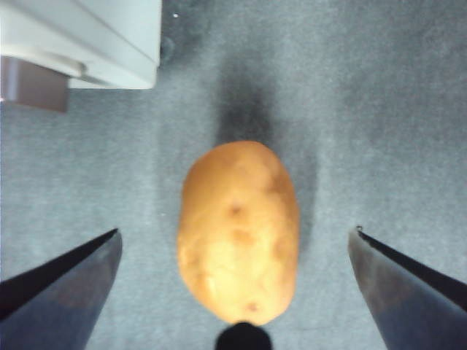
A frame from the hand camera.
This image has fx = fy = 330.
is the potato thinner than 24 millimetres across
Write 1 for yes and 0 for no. 0
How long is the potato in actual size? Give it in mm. 87 millimetres.
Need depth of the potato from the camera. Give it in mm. 148 millimetres.
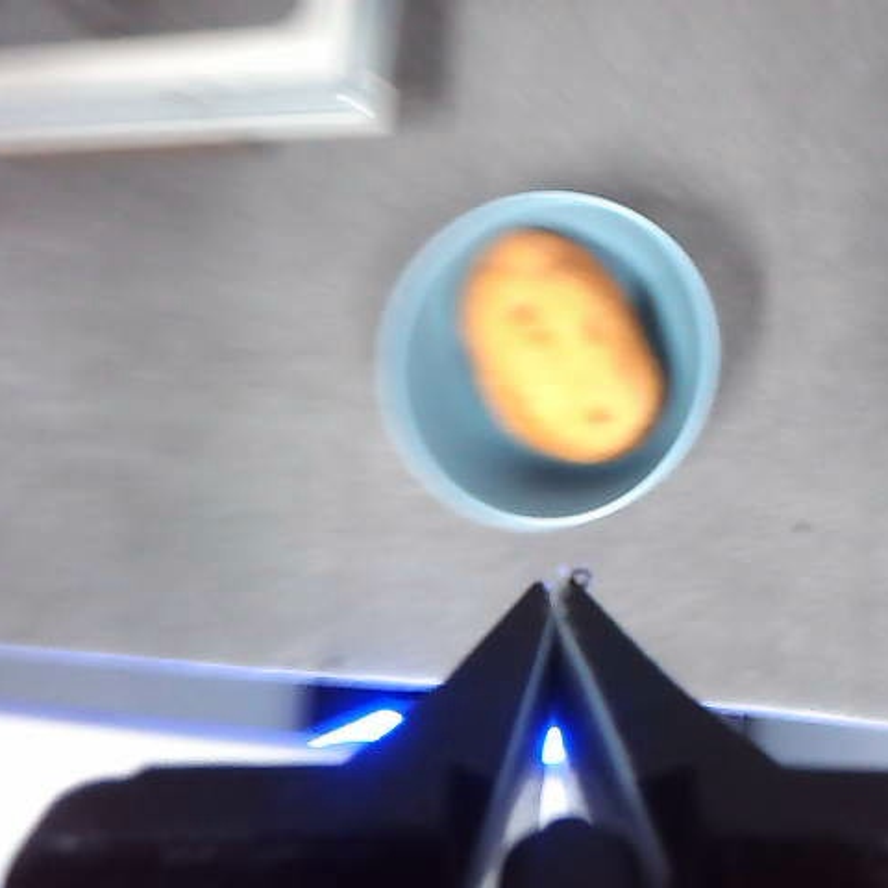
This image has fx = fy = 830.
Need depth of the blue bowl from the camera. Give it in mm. 324 millimetres.
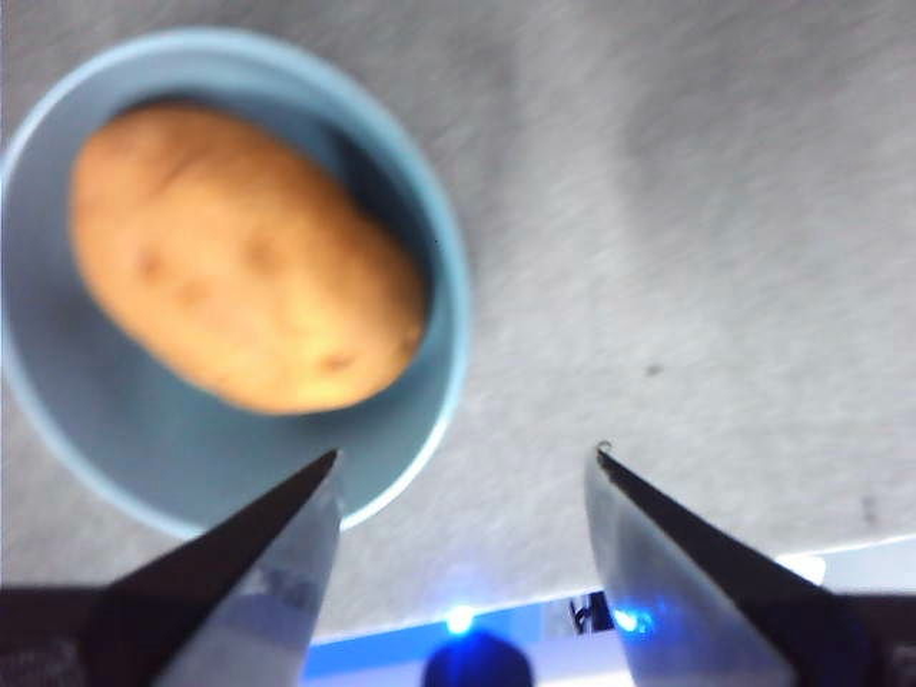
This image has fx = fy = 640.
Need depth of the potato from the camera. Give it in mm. 146 millimetres.
